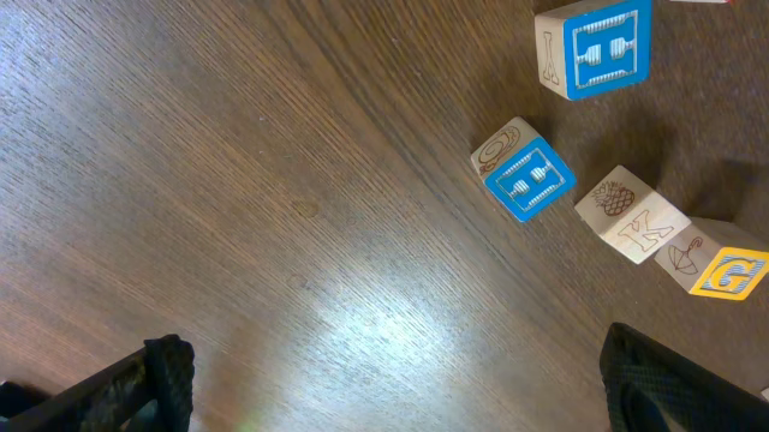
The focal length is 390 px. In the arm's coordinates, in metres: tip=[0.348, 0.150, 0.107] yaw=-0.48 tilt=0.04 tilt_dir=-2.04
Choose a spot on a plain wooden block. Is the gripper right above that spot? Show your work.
Plain wooden block: pixel (631, 216)
Going straight down, the gripper lands at: (383, 174)
Error right in the image: about 0.111 m
Error up in the image: about -0.006 m
Image right, in the arm's axes = (cos(yaw), sin(yaw)) = (cos(-0.48), sin(-0.48)) = (0.887, -0.462)
Image up, in the arm's axes = (-sin(yaw), cos(yaw)) = (0.462, 0.887)
Move = error right * image right + error up * image up = 0.111 * (0.887, -0.462) + (-0.006) * (0.462, 0.887) = (0.096, -0.057) m
Target = tip + move = (0.348, 0.150) + (0.096, -0.057) = (0.444, 0.093) m
Distance to move = sqrt(0.096^2 + (-0.057)^2) = 0.112 m
Lined up (within 0.02 m)? 0.112 >= 0.02, so no
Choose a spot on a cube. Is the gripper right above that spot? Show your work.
Cube: pixel (714, 257)
Going straight down, the gripper lands at: (383, 174)
Error right in the image: about 0.160 m
Error up in the image: about -0.030 m
Image right, in the arm's axes = (cos(yaw), sin(yaw)) = (cos(-0.48), sin(-0.48)) = (0.887, -0.462)
Image up, in the arm's axes = (-sin(yaw), cos(yaw)) = (0.462, 0.887)
Move = error right * image right + error up * image up = 0.160 * (0.887, -0.462) + (-0.030) * (0.462, 0.887) = (0.128, -0.101) m
Target = tip + move = (0.348, 0.150) + (0.128, -0.101) = (0.476, 0.049) m
Distance to move = sqrt(0.128^2 + (-0.101)^2) = 0.163 m
Lined up (within 0.02 m)? 0.163 >= 0.02, so no
